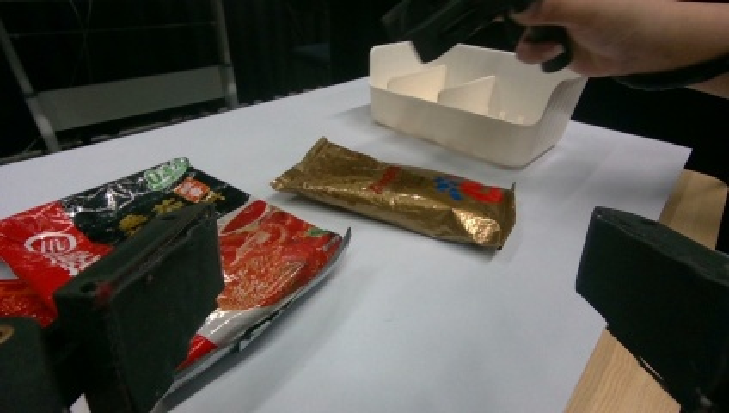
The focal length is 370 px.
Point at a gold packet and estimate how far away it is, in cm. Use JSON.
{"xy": [434, 202], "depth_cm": 29.2}
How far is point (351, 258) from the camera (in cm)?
27.0
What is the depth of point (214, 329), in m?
0.171
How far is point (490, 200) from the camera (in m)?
0.299
